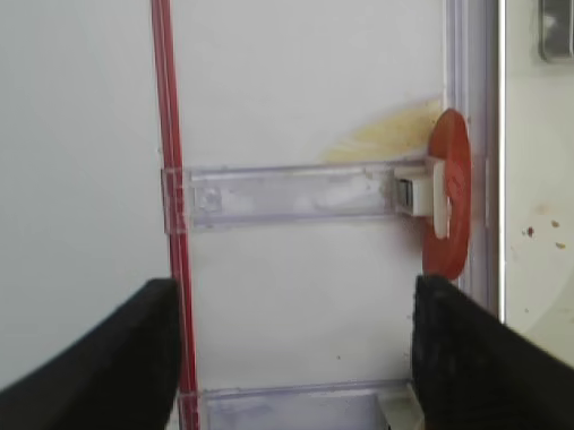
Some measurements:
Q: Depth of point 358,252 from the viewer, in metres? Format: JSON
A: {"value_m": 0.33}
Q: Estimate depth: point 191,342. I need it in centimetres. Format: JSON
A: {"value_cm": 34}
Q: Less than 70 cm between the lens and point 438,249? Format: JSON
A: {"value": true}
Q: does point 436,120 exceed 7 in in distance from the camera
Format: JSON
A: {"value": true}
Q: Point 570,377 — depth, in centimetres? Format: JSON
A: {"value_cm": 8}
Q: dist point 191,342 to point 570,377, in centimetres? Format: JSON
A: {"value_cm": 29}
